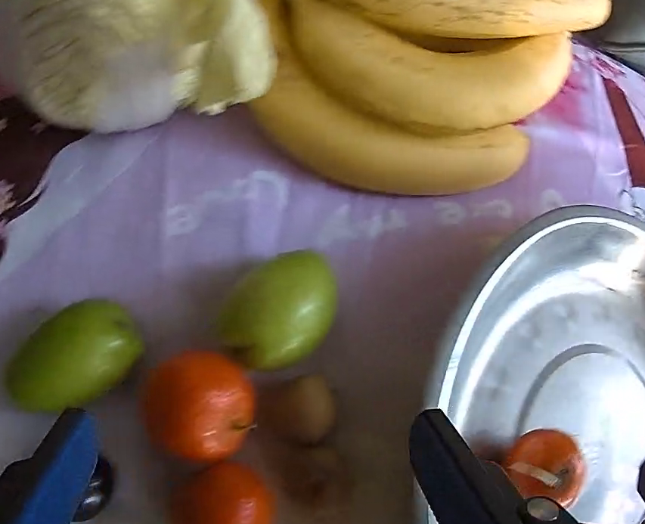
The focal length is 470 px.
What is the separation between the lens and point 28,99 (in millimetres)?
165

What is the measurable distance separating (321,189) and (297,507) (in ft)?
0.450

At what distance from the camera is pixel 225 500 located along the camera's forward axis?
13.1cm

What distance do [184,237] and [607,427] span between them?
0.736 feet

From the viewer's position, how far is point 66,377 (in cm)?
13.6

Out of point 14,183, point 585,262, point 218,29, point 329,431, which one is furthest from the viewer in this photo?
point 585,262

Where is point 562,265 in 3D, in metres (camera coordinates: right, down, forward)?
(0.118, 0.000, 0.206)

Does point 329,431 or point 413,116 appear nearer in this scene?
point 329,431

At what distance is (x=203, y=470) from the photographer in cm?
13.9

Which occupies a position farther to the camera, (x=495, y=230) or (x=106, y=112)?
(x=495, y=230)

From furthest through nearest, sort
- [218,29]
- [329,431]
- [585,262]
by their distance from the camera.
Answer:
[585,262], [329,431], [218,29]

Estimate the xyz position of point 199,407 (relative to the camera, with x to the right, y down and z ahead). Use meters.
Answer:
(-0.038, 0.046, 0.137)

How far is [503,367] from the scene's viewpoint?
0.192m

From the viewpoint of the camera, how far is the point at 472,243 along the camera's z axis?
217 millimetres

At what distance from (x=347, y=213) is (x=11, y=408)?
0.167 meters

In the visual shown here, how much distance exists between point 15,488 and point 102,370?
79mm

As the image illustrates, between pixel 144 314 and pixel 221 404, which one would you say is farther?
pixel 144 314

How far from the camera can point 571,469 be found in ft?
0.489

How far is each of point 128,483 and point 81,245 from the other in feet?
0.330

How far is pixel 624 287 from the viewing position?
0.219 meters

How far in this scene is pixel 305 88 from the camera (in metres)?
0.187

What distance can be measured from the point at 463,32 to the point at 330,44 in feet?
0.197

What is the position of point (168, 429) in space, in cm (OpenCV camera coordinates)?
(-4.8, 5.3, 13.4)
